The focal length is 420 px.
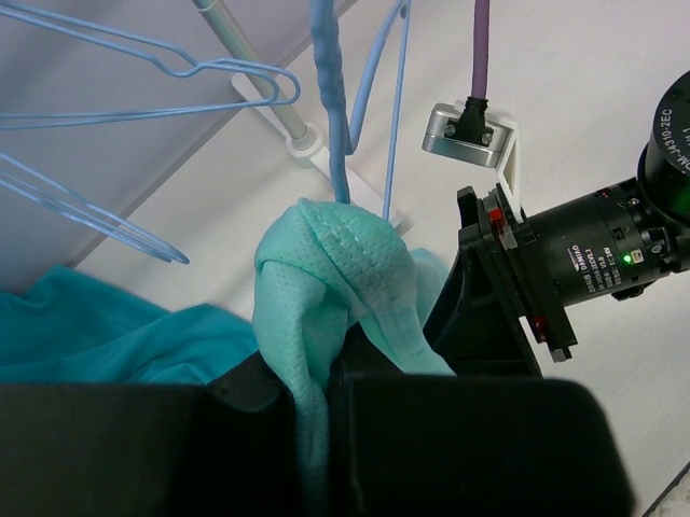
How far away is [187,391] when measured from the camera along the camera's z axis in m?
0.042

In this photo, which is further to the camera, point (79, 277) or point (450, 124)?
point (79, 277)

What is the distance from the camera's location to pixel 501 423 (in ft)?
0.104

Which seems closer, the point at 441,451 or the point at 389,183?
the point at 441,451

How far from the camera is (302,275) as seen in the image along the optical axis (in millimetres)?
99

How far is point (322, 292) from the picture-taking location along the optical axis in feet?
0.328

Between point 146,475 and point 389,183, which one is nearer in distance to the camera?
point 146,475

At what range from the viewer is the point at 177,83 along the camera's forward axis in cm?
60.2

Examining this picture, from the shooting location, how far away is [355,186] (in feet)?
1.790

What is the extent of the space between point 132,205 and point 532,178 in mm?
582

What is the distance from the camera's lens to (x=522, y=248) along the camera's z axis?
8.22 inches

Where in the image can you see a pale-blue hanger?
(329,109)

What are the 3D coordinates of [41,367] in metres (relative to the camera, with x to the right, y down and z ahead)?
(-0.357, 0.123, 0.496)

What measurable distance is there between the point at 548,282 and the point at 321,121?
19.07 inches

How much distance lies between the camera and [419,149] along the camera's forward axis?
22.16 inches

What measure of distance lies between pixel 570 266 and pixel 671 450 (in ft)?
1.023

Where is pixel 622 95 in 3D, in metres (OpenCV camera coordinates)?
(0.350, -0.211, 0.518)

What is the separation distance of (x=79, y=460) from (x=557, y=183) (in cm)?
55.7
